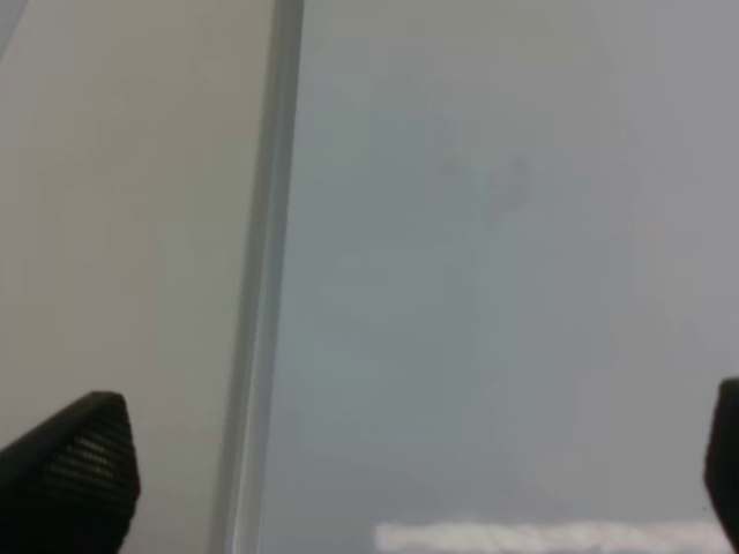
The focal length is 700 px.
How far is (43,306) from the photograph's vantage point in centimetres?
40.8

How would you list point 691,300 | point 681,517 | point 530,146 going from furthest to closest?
1. point 530,146
2. point 691,300
3. point 681,517

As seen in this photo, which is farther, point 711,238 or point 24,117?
point 24,117

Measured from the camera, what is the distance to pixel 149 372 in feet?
1.230

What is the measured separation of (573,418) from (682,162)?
0.665 ft

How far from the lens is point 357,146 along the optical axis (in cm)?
48.1

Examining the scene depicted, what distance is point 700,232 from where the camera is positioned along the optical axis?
0.412 m

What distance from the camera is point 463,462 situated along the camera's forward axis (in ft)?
1.089

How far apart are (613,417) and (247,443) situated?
0.178 meters

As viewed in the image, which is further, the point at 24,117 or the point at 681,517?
the point at 24,117

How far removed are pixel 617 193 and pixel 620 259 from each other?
54mm

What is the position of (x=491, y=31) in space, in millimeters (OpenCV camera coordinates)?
(96, -189, 553)

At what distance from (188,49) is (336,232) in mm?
237

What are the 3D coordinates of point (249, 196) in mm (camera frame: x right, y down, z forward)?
(-76, -49, 454)

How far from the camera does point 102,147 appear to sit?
494 mm

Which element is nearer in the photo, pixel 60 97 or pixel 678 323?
pixel 678 323

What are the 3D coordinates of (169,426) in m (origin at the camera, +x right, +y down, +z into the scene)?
(-0.100, 0.077, 0.354)

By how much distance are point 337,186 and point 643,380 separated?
218mm

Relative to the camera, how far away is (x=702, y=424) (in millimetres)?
337

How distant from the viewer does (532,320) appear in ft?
1.246

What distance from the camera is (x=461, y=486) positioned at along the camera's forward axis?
1.065 ft

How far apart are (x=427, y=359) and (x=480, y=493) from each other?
7.5 cm

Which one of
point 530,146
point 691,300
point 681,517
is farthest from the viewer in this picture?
point 530,146
